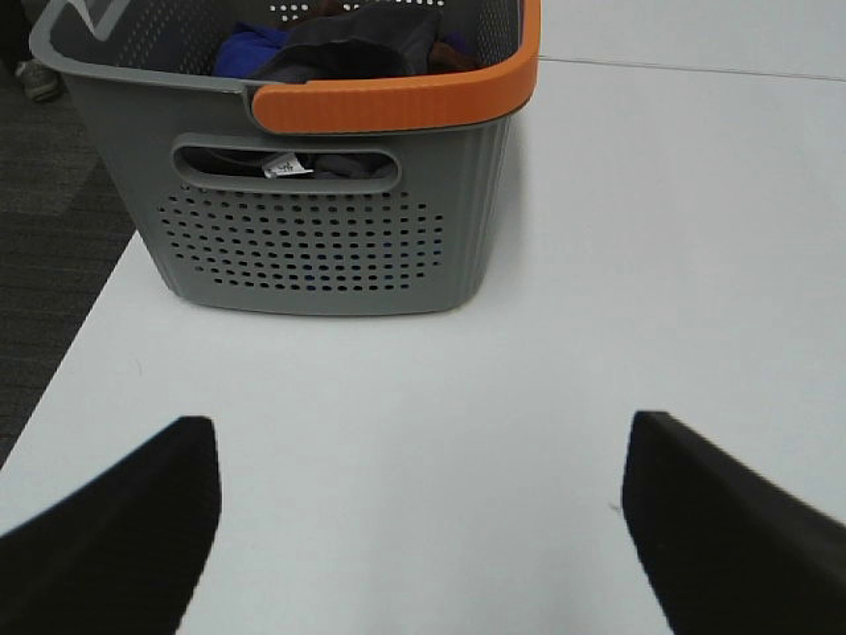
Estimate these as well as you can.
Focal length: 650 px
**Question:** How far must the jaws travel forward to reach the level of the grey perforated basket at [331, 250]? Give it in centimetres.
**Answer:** about 28.2 centimetres

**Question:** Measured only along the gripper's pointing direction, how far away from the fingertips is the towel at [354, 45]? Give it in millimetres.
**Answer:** about 405 millimetres

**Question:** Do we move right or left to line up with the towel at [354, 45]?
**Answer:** left

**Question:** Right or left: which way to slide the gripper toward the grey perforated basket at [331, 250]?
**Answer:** left

